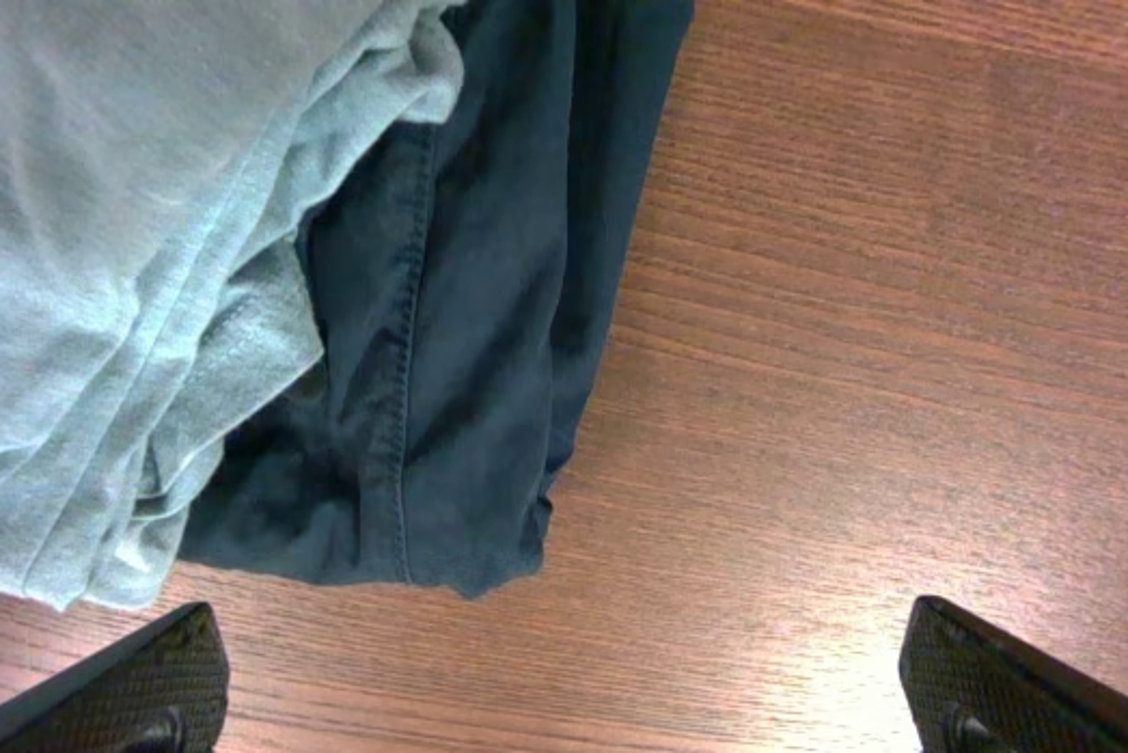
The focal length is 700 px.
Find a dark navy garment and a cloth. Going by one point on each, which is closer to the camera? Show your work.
Dark navy garment: pixel (382, 482), depth ≈ 18.3 cm
Cloth: pixel (119, 137), depth ≈ 11.9 cm
Compare the depths: 11.9 < 18.3
Closer: cloth
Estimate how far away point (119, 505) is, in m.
0.15
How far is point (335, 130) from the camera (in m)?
0.14
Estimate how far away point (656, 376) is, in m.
0.22
